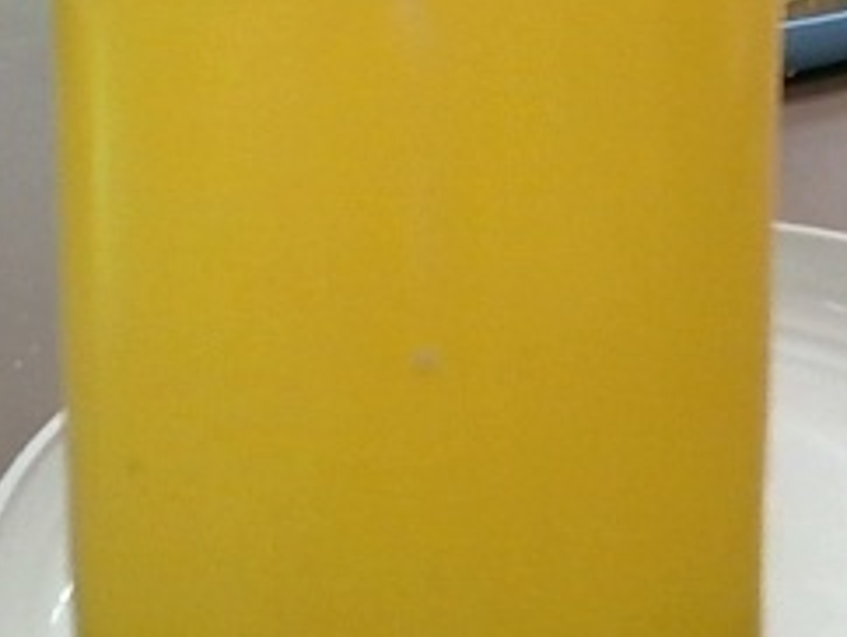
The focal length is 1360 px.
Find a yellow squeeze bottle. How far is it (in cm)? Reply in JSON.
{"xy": [414, 71], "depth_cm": 7.3}
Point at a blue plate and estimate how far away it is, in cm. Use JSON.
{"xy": [820, 40], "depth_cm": 50.8}
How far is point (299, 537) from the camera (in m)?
0.077
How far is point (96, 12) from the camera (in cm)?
7.7
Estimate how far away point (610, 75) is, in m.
0.077
